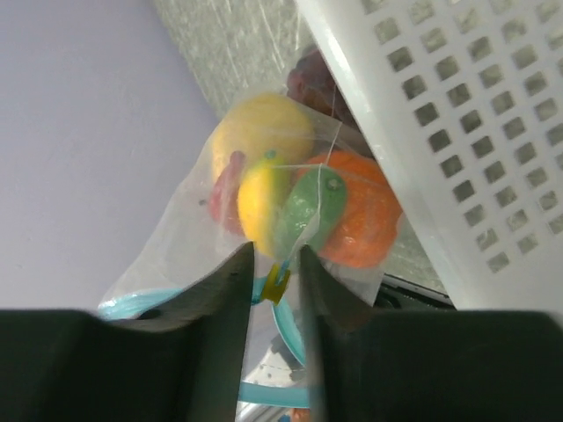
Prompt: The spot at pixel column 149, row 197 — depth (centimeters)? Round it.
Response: About 70 centimeters

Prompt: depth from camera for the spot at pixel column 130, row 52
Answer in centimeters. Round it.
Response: About 68 centimeters

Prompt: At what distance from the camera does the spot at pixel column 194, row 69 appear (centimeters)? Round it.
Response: About 65 centimeters

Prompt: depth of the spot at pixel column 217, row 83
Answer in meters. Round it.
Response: About 0.58 meters

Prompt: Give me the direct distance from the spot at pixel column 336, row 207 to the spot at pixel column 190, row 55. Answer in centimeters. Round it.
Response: About 55 centimeters

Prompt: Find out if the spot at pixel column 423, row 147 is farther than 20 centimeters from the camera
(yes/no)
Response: No

